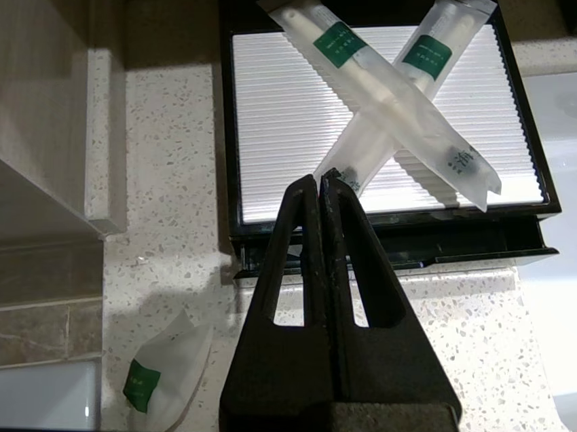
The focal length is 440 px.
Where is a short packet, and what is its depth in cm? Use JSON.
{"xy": [165, 369], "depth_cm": 28.1}
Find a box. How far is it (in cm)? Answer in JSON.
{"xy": [254, 133], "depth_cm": 30.1}
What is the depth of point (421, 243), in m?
0.295
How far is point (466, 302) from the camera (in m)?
0.333
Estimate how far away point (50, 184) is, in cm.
25.2
